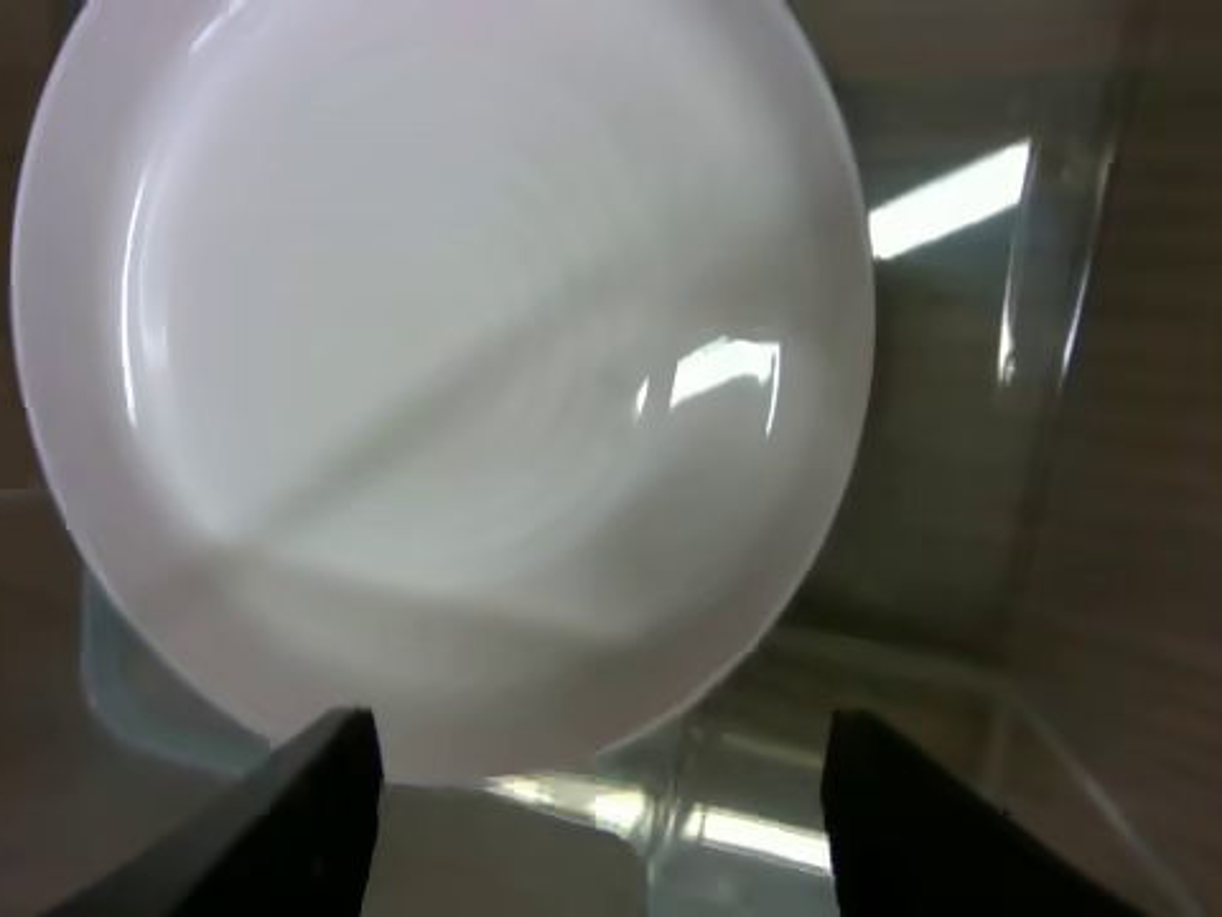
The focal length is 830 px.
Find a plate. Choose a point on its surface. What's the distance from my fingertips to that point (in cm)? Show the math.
Where the fingertips would meet: pixel (586, 758), depth ≈ 9.5 cm
Plate: pixel (444, 357), depth ≈ 19.3 cm
Forward = object depth − fingertip depth = 19.3 − 9.5 = 9.8 cm
Right of the fingertips ≈ -3.3 cm
Down from the fingertips ≈ -5.8 cm
Distance = √(forward² + right² + down²) = √(9.8² + (-3.3)² + (-5.8)²) = 11.9 cm
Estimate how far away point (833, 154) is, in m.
0.169
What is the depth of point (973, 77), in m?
0.163
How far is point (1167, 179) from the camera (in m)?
0.156
